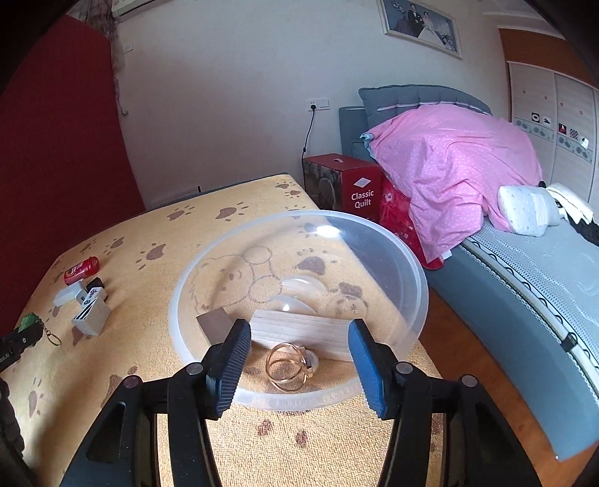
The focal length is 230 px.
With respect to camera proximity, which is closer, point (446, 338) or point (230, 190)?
point (230, 190)

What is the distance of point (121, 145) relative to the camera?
1.035 meters

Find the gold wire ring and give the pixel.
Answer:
[288, 367]

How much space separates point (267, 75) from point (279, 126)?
40.0cm

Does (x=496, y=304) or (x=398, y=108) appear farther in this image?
(x=398, y=108)

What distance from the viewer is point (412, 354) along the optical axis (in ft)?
0.515

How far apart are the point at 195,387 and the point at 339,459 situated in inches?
4.18

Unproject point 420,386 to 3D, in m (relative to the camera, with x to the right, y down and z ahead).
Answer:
(0.041, 0.042, 0.064)

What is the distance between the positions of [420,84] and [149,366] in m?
2.413

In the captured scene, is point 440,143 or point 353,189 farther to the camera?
point 353,189

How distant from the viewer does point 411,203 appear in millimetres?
1041

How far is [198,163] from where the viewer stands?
4.531 ft

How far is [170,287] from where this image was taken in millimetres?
249

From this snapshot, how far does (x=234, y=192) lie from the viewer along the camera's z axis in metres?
0.470

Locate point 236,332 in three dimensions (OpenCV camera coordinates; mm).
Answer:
(-30, 32, 102)

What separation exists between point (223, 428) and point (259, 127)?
1645 millimetres

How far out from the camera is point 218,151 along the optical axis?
1.383 meters

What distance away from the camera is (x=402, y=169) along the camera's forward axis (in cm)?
108.1

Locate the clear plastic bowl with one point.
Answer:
(419,277)
